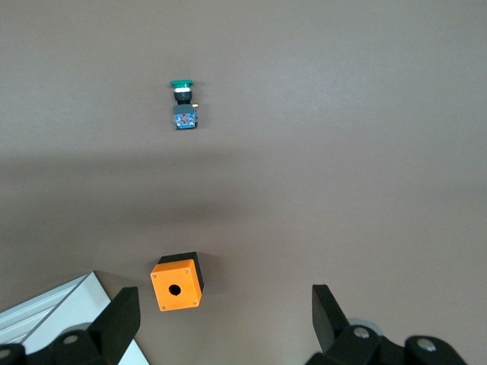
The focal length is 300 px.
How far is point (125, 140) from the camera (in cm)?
52.5
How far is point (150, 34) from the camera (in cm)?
48.3
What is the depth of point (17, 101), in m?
0.513
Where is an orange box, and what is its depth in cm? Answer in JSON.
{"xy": [176, 277], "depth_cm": 51.5}
